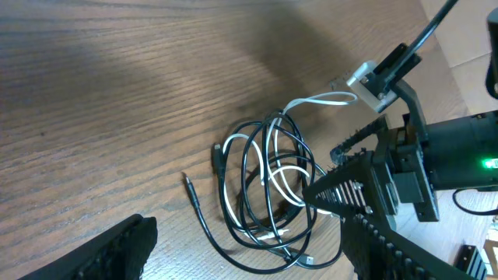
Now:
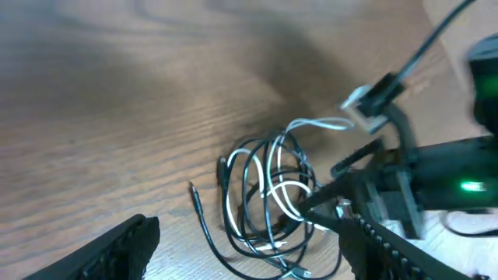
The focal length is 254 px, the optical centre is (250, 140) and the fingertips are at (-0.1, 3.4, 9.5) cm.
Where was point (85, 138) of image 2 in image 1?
[57, 128]
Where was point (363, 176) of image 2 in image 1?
[375, 158]
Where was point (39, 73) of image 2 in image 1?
out of view
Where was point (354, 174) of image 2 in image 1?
[365, 156]
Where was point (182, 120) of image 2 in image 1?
[169, 104]
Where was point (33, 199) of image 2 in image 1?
[1, 202]
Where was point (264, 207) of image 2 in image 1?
[265, 195]
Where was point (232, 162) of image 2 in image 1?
[227, 149]
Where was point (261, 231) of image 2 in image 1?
[261, 220]
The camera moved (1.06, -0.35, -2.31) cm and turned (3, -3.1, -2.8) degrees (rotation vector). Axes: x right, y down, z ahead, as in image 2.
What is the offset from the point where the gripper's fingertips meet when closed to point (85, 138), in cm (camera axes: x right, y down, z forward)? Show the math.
Match in image 1: (57, 128)
Lens distortion: small
With the camera's turn undone = (57, 128) rotated by (-3, 3.1, 2.8) degrees = (79, 133)
Disparity in x = 79 − 85 = -6 px, too small to triangulate
Estimated depth ≈ 24.1 cm
Right of the camera ≈ -15.9 cm
Down from the camera ≈ -0.2 cm
Offset = (right, down, depth) − fingertips = (-15.9, -0.2, 24.1) − (-0.1, 3.4, 9.5) = (-15.8, -3.6, 14.6) cm
Between the fingers? no
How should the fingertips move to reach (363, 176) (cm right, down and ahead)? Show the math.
Match in image 1: (375, 158)
Lens distortion: small
With the camera's turn undone = (375, 158) rotated by (-3, 3.1, 2.8) degrees = (392, 179)
Disparity in x = 392 − 363 = 29 px
Pixels from centre = 392 − 250 = 142 px
Depth = (focal length × move right − pixels from centre × move ahead) / disparity = (254 × 1.06 − 142 × (-2.31)) / 29 = (269.24 − (-328.02)) / 29 = 597.26 / 29 = 20.6 cm
Right of the camera = (x − centre x) × depth / focal length = (363 − 250) × 20.6 / 254 = 9.2 cm
Down from the camera = (y − centre y) × depth / focal length = (176 − 140) × 20.6 / 254 = 2.9 cm
Offset = (right, down, depth) − fingertips = (9.2, 2.9, 20.6) − (-0.1, 3.4, 9.5) = (9.3, -0.5, 11.1) cm
Between the fingers? no
